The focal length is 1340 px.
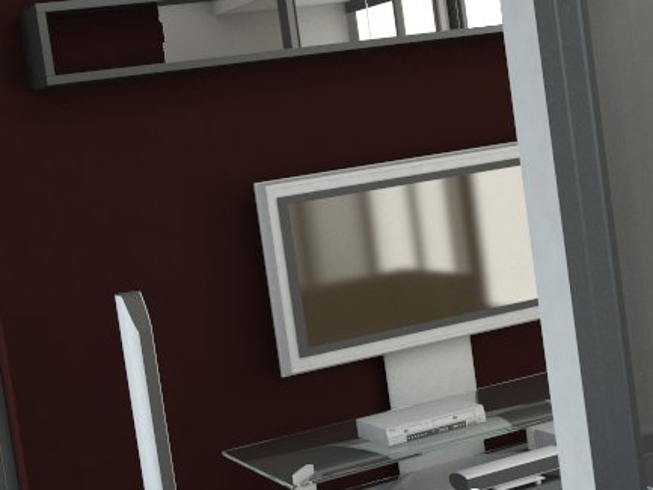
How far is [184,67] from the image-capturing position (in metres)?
5.14

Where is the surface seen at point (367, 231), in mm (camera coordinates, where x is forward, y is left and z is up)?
(5606, -171, 58)

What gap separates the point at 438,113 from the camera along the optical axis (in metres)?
5.95

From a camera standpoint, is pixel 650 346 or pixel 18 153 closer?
pixel 650 346

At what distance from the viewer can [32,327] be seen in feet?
17.2

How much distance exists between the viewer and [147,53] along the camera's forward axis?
5.39 m

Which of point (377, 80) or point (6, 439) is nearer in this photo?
point (6, 439)

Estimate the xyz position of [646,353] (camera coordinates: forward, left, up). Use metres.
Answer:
(1.04, -0.25, -0.08)

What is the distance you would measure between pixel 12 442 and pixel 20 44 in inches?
62.6

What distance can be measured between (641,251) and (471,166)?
482 cm

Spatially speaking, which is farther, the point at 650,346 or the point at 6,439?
the point at 6,439

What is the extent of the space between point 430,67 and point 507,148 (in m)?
0.50

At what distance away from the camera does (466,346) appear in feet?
19.6

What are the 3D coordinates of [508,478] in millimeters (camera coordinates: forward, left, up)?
(5375, -731, -935)

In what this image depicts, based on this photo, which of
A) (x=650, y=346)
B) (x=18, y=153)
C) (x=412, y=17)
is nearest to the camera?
(x=650, y=346)

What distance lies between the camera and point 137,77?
5285 millimetres

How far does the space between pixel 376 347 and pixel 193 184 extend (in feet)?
3.37

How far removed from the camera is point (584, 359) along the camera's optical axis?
1.10 meters

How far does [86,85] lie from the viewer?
5288 millimetres

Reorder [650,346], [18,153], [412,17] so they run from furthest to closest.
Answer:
[412,17] > [18,153] > [650,346]

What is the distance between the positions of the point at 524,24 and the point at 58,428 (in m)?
4.45

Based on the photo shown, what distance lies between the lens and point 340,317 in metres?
5.57
